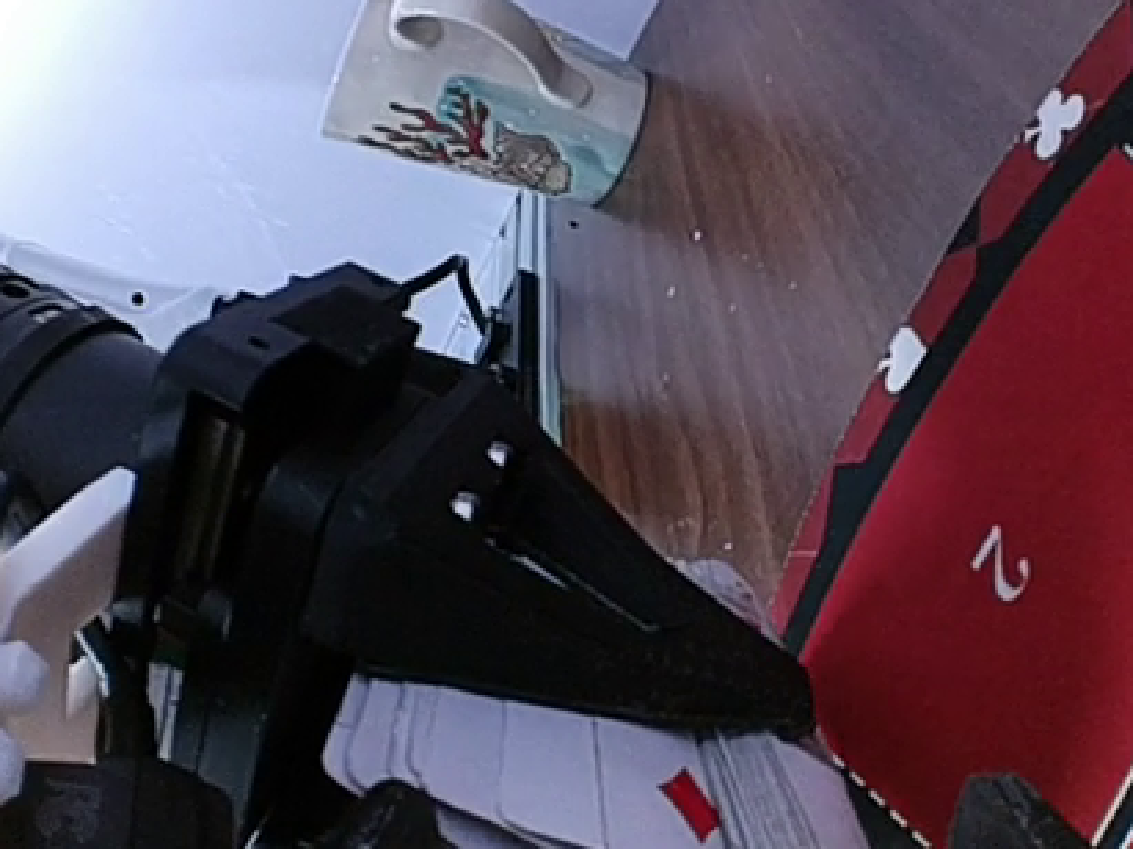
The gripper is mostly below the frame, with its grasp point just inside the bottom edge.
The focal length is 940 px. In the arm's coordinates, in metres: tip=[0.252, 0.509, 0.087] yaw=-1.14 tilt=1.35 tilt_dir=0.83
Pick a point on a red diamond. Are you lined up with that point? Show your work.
Red diamond: at (682, 789)
Going straight down, the gripper lands at: (1088, 834)
Offset right in the image ≈ -0.020 m
Offset up in the image ≈ 0.010 m
Image right, in the arm's axes = (cos(yaw), sin(yaw)) = (cos(-1.14), sin(-1.14)) = (0.418, -0.909)
Image up, in the arm's axes = (-sin(yaw), cos(yaw)) = (0.909, 0.418)
Move = offset right · image right + offset up · image up = -0.020 · (0.418, -0.909) + 0.010 · (0.909, 0.418) = (0.001, 0.022) m
Goal = tip + move = (0.252, 0.509) + (0.001, 0.022) = (0.253, 0.531) m
Distance to move = √(0.001² + 0.022²) = 0.022 m
Lined up (within 0.02 m)? 0.022 ≥ 0.02, so no
